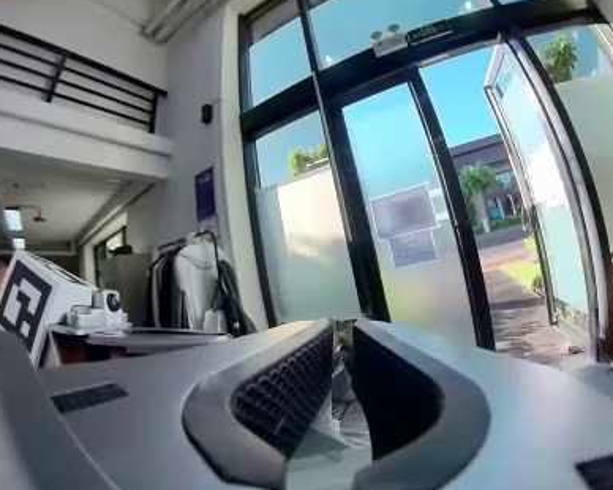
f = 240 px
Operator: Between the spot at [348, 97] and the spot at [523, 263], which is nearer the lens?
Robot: spot at [348, 97]
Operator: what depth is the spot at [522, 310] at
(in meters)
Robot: 2.15
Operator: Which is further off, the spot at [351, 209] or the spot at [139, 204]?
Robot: spot at [139, 204]
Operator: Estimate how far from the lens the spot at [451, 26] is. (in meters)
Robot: 1.11
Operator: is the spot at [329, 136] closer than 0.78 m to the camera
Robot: no
